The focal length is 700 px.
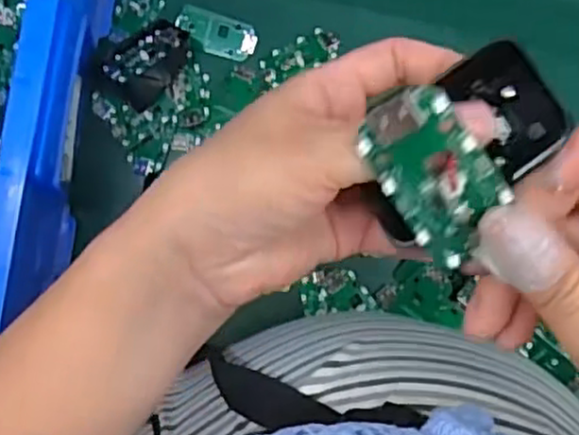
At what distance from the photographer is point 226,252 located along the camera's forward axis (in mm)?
224

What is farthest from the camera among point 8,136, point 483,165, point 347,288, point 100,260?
point 347,288

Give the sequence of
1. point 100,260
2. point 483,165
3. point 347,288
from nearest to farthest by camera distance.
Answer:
point 483,165
point 100,260
point 347,288

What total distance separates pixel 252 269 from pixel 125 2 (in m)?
0.388

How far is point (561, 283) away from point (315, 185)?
7.6 cm

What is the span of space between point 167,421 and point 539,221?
25.0 centimetres

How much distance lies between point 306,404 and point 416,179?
0.162m

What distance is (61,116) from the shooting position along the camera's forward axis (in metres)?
0.438

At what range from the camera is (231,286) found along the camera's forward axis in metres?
0.236

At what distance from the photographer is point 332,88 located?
24.6 centimetres

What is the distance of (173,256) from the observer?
0.225 metres

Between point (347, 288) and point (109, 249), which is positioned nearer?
point (109, 249)

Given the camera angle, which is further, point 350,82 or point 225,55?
point 225,55

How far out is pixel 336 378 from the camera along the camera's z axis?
1.140ft

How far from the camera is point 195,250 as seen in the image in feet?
0.734

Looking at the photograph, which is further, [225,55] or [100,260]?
[225,55]

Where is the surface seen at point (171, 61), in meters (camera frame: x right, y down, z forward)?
(-0.090, -0.118, 0.529)

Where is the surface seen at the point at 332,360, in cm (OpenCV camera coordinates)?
(2.2, 7.3, 35.9)

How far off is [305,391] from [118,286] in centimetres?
14.4

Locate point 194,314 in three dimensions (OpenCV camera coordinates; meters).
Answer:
(-0.033, 0.034, 0.244)

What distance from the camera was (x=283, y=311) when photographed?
53.8 centimetres

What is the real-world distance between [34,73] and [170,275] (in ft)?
0.776

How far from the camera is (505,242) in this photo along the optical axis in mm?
209
